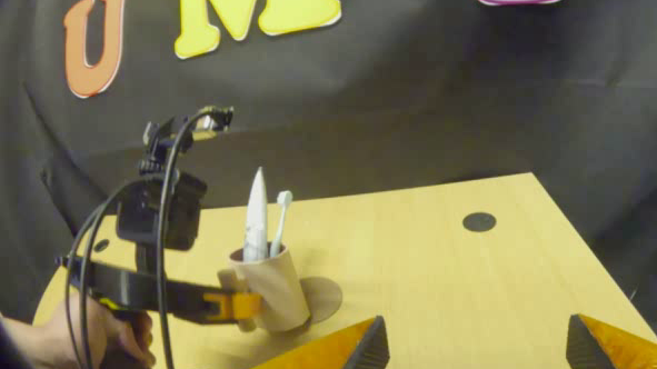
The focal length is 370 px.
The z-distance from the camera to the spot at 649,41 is seventeen inches.
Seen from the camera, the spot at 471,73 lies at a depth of twenty-two inches.
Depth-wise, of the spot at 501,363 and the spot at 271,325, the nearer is the spot at 501,363.
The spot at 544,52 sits twenty inches from the camera.
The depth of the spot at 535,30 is nineteen inches.
